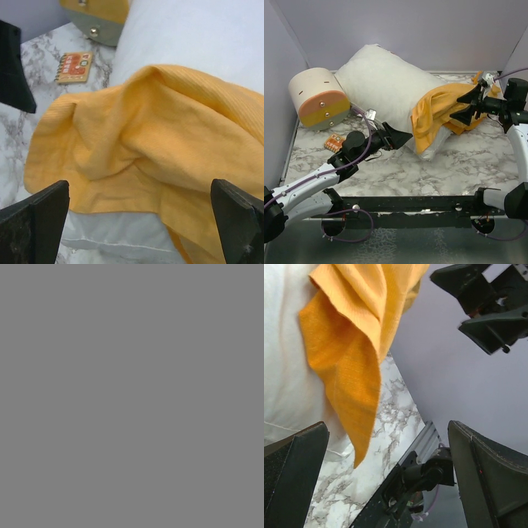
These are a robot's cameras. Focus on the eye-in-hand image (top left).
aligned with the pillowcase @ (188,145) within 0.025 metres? No.
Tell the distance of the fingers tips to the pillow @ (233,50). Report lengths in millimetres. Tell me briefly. Straight-line range from the fingertips to the pillow @ (233,50): 196 millimetres.
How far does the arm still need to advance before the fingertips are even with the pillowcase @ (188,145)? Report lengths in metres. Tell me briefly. Looking down the gripper's axis, the fingertips are behind the pillowcase @ (188,145) by 0.046 metres.
